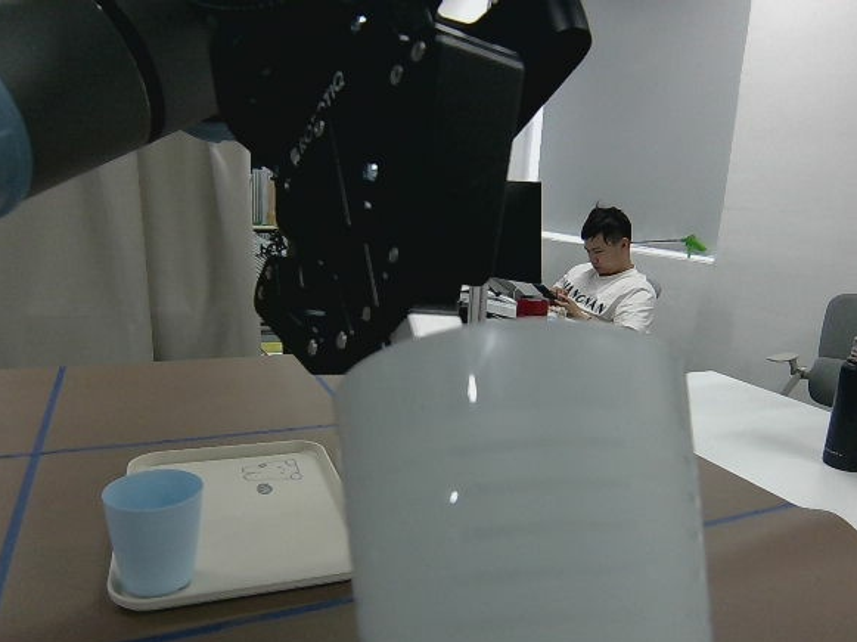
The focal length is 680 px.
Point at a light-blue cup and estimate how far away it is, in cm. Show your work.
Pixel: (158, 549)
Endpoints: (152, 470), (152, 595)
Span in pixels = 595 − 470 = 125 px
Physical span ≈ 10.5 cm
Distance from the camera = focal length × physical span / span in pixels = 680 × 10.5 / 125 = 57.1 cm
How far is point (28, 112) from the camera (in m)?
0.26
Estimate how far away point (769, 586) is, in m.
0.62
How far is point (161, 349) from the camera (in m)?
1.79
